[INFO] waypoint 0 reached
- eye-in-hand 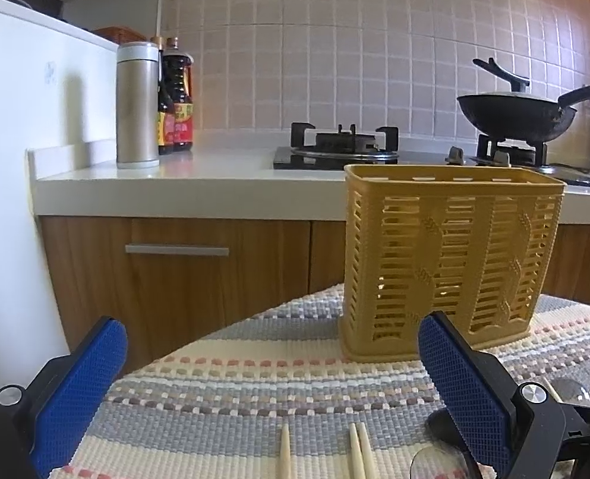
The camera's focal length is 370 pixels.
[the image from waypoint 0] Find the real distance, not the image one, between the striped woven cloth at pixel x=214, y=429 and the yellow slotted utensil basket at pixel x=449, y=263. Roughly 19.7 cm
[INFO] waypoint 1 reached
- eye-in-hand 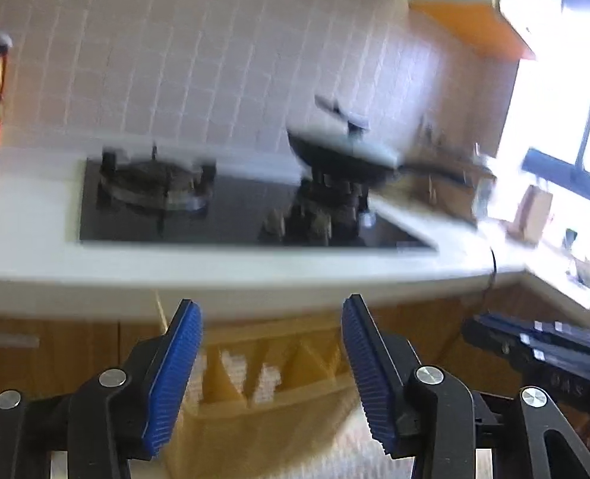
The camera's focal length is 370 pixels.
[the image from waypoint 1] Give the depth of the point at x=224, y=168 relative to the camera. Roughly 92.9 cm
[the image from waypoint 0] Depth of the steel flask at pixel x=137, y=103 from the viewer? Roughly 49.2 cm
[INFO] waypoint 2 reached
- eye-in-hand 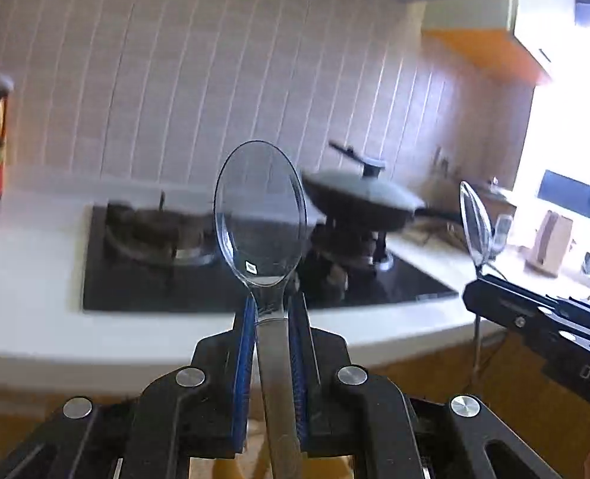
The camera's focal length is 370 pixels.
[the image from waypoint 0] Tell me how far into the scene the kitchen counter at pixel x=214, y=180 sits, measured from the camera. Roughly 42.3 cm
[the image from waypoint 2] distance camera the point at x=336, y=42 Roughly 91.9 cm
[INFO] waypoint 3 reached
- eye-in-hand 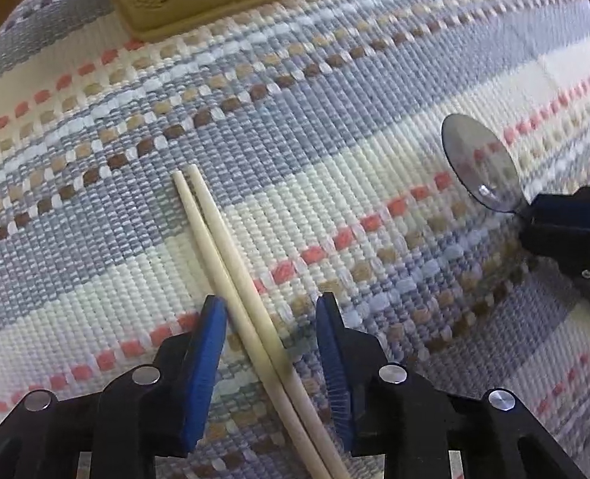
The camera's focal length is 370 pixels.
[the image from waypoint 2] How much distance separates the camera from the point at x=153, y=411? Roughly 6.7 cm
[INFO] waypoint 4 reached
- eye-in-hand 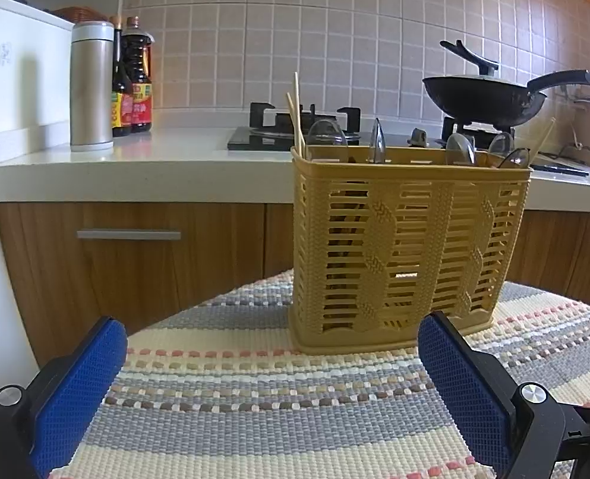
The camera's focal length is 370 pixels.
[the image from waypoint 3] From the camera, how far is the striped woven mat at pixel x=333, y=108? Roughly 14.5 cm
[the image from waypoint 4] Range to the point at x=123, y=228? Roughly 42.4 cm
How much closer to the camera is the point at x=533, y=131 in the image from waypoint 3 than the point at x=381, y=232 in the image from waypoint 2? 59.8 cm
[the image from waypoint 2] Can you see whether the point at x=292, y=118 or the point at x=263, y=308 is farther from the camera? The point at x=292, y=118
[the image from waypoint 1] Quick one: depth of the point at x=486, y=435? Roughly 7.0 cm
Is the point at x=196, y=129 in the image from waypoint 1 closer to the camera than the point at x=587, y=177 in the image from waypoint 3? No
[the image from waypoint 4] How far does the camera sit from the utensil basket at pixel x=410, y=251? Roughly 24.2 cm
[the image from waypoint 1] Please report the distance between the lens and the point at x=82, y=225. Roughly 43.3 cm
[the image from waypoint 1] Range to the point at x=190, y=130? Roughly 89.5 cm
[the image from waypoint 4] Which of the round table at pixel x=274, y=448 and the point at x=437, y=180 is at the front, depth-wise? The round table at pixel x=274, y=448
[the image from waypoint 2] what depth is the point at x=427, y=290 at Roughly 73.2 cm
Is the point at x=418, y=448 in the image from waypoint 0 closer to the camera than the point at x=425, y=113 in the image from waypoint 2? Yes
